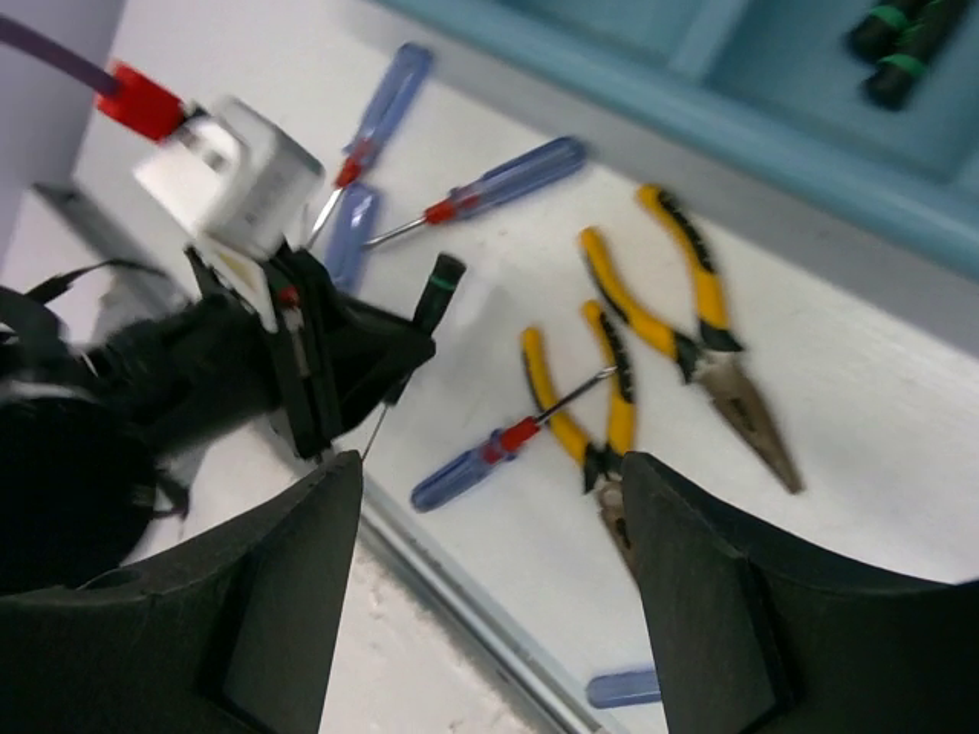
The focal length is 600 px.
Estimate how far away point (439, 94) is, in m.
0.38
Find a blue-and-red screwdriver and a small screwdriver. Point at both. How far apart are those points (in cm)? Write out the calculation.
Blue-and-red screwdriver: pixel (409, 68), depth ~ 37.8 cm
Small screwdriver: pixel (474, 465), depth ~ 34.8 cm
Offset across the image ~ 25.0 cm
Depth offset = 37.8 - 34.8 = 3.0 cm
Straight-line distance = sqrt(offset across the image**2 + depth offset**2) = sqrt(25.0**2 + 3.0**2) = 25.2 cm
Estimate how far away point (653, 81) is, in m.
0.22
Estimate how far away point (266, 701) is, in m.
0.09
